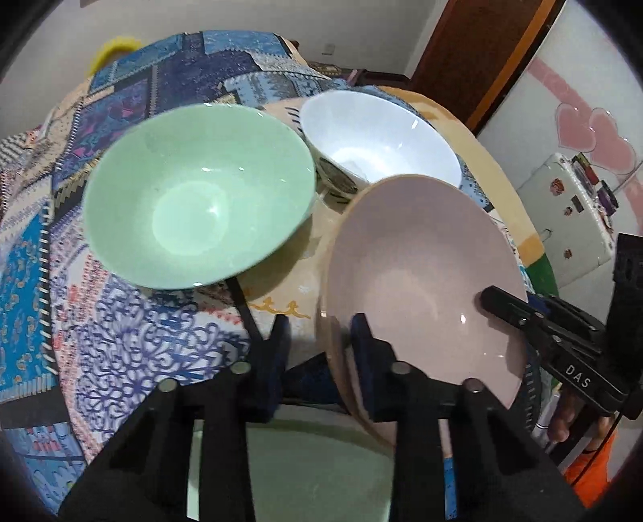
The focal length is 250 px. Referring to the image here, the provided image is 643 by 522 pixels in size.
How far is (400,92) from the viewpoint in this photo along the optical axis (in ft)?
0.864

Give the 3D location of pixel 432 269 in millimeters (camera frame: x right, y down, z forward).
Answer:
(77, 7, 161)

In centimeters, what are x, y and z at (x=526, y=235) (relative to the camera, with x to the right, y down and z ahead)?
(23.9, -2.9, 21.4)

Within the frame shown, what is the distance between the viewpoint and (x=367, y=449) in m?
0.092

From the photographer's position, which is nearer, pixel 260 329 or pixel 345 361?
pixel 345 361

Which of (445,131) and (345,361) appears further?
(445,131)

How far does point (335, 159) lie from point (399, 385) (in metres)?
0.194

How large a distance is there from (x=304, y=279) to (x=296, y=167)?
0.068 meters

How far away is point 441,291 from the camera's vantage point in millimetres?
162

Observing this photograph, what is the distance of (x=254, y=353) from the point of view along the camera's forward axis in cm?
8.5

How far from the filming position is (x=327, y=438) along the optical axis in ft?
0.304

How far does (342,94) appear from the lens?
0.646 feet

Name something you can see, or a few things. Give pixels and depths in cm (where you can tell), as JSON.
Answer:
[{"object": "brown wooden door", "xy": [478, 52]}, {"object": "green bowl", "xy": [197, 192], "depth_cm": 16.1}, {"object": "white bowl", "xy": [382, 136], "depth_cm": 22.2}, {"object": "pink plate", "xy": [422, 276], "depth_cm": 16.2}, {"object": "patterned blue cloth", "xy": [133, 333], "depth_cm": 10.7}, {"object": "white appliance", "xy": [570, 224]}]

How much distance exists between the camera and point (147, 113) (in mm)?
297

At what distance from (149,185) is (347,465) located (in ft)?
0.704

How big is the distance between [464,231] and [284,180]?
0.407 ft

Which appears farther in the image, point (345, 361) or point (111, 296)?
point (111, 296)

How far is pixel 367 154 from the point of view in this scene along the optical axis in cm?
22.5
